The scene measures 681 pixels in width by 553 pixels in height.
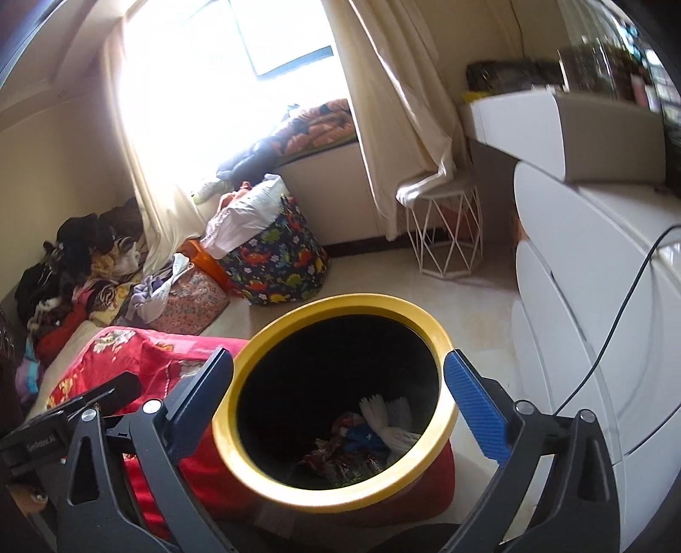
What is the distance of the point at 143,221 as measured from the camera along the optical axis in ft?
4.95

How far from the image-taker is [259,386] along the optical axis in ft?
1.02

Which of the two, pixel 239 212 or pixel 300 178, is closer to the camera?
pixel 239 212

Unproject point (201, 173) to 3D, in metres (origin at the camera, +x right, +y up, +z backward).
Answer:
(-1.077, 0.822, -1.713)

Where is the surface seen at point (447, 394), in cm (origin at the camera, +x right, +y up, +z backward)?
(8.9, -9.5, -18.5)

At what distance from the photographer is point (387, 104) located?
909 millimetres

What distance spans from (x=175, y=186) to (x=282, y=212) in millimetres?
967

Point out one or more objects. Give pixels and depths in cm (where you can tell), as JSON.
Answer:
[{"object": "dinosaur-print basket", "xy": [276, 260], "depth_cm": 119.1}, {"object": "white dresser", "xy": [595, 297]}, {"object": "crumpled white paper", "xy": [391, 422], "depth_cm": 36.6}, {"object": "red floral blanket", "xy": [150, 352], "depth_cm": 37.5}, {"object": "white wire stool", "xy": [447, 229]}]

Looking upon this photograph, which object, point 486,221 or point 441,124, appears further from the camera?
point 486,221

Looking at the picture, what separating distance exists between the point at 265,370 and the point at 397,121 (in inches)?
41.90

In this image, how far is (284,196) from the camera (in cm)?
120.6

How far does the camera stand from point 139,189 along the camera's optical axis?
134.5 cm

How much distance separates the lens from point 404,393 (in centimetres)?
37.5

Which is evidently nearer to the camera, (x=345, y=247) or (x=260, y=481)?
(x=260, y=481)

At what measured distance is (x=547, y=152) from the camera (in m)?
0.28

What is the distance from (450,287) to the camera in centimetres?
107.2

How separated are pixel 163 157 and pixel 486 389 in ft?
6.69

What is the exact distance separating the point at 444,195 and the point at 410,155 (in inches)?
11.25
